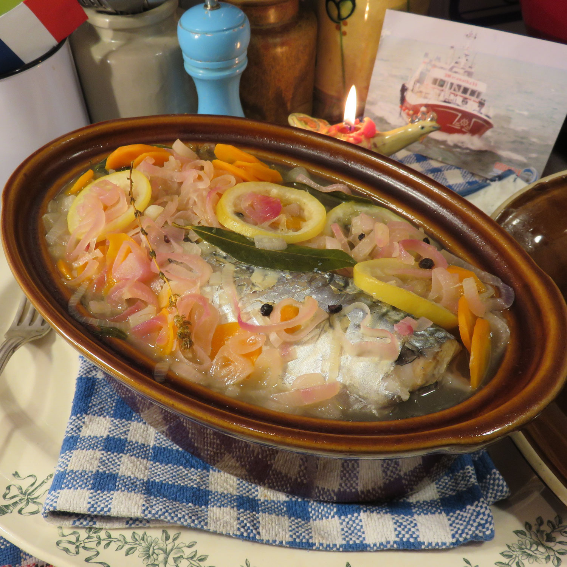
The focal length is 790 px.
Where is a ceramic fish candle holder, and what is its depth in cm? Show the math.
Location: (369, 132)
Endpoints: (290, 124), (438, 129)
Span in pixels = sqrt((438 - 290)^2 + (129 - 124)^2) = 148 px
Physical span: about 9.0 cm
Distance from the camera = focal length * physical span / span in pixels = 790 * 9.0 / 148 = 48.0 cm
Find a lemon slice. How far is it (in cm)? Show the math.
Location: (285, 198)
Endpoints: (216, 205), (325, 217)
Span in pixels = sqrt((325 - 216)^2 + (217 - 205)^2) = 110 px
Physical span: about 5.5 cm
Distance from the camera = focal length * physical span / span in pixels = 790 * 5.5 / 110 = 39.5 cm
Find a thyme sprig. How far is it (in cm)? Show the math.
Location: (174, 296)
Endpoints: (130, 165), (189, 347)
Span in pixels = sqrt((189 - 130)^2 + (347 - 165)^2) = 191 px
Physical span: about 8.4 cm
Distance from the camera = focal length * physical span / span in pixels = 790 * 8.4 / 191 = 34.7 cm
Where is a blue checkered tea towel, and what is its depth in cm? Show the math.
Location: (240, 508)
Endpoints: (60, 463), (492, 528)
Span in pixels = sqrt((492 - 60)^2 + (528 - 463)^2) = 437 px
Physical span: about 19.7 cm
Distance from the camera = focal length * physical span / span in pixels = 790 * 19.7 / 437 = 35.6 cm
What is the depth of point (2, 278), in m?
0.442
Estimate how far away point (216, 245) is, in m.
0.380
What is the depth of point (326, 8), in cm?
51.0
